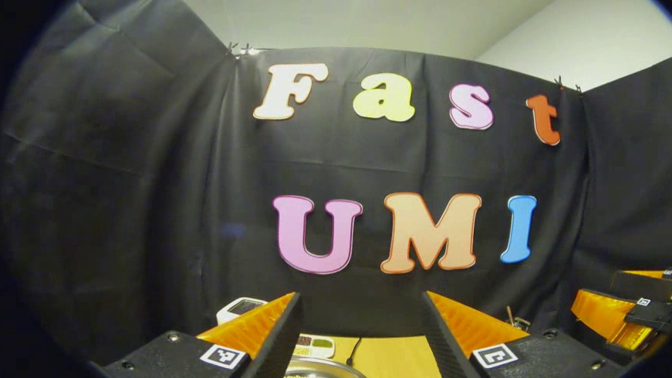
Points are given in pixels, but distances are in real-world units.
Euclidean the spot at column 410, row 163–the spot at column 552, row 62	1069 millimetres.
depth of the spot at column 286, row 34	1135 millimetres.
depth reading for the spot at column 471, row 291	730 millimetres.
